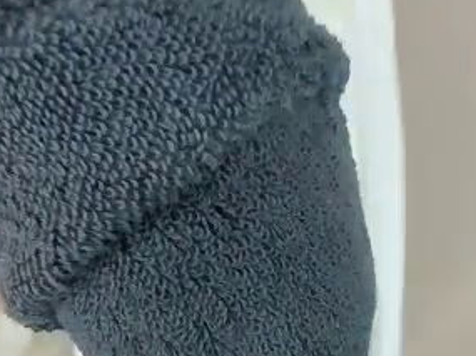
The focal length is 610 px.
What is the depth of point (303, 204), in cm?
10.2
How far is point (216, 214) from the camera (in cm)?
9.7
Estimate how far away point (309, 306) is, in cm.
10.6
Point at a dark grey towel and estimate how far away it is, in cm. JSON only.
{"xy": [132, 84], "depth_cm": 8.8}
